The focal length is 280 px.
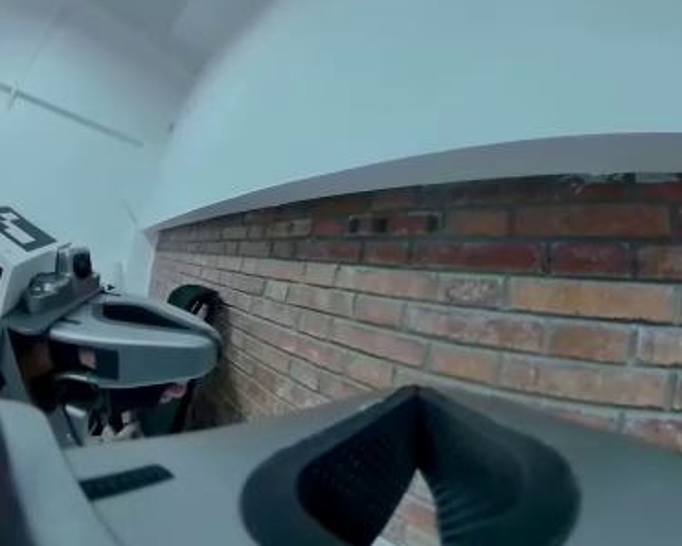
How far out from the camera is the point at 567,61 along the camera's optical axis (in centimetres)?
20.1

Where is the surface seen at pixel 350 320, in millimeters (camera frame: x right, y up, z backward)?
(17, -97, -569)

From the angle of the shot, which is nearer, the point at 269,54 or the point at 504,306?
the point at 504,306

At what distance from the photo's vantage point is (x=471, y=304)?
1.277 feet

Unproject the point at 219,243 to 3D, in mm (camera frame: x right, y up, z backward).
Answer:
(-494, 113, -1151)

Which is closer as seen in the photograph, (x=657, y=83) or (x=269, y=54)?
(x=657, y=83)

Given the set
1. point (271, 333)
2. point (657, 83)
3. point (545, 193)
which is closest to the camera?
point (657, 83)

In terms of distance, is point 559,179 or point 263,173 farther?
point 263,173

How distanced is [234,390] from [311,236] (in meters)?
0.57

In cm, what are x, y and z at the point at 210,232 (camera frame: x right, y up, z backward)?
(-58.7, 17.2, -126.1)

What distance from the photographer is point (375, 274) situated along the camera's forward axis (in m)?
0.54

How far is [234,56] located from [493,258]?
176.6cm

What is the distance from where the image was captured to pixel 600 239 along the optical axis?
0.851 feet

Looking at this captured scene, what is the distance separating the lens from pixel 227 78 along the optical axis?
50.02 inches

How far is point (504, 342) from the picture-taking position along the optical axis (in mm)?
343

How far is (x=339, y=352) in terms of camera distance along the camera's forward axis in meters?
0.58

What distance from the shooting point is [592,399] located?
0.24m

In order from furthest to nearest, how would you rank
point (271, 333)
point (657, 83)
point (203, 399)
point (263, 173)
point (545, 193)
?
point (203, 399), point (271, 333), point (263, 173), point (545, 193), point (657, 83)

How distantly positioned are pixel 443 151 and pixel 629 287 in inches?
12.01

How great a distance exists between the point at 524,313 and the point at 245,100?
107.2 centimetres

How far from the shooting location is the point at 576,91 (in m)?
0.19

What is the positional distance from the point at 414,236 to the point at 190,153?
1.36 m

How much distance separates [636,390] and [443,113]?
0.45m
